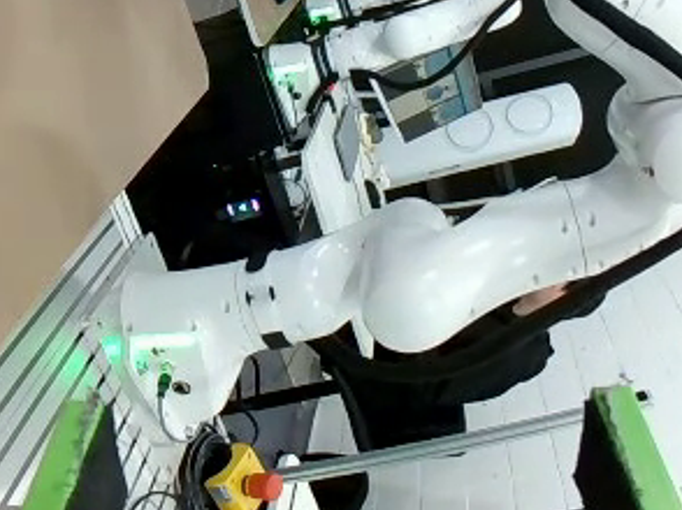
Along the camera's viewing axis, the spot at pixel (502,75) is 485 centimetres out.
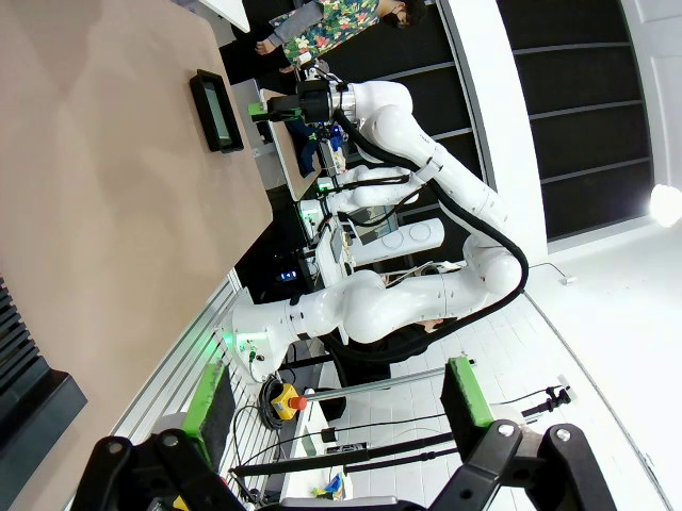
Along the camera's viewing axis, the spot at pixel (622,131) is 426 centimetres out.
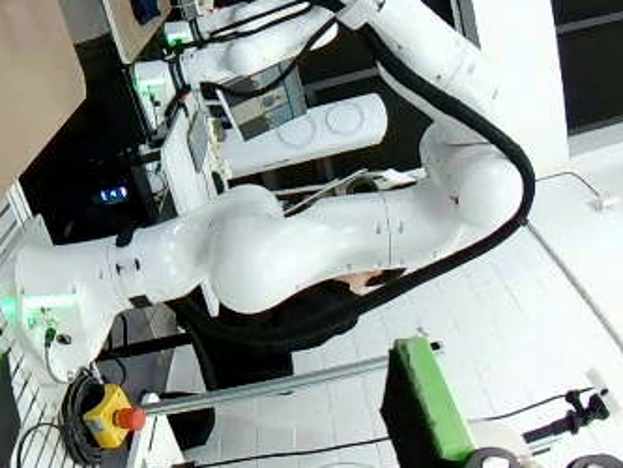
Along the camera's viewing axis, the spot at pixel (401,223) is 84 centimetres out.
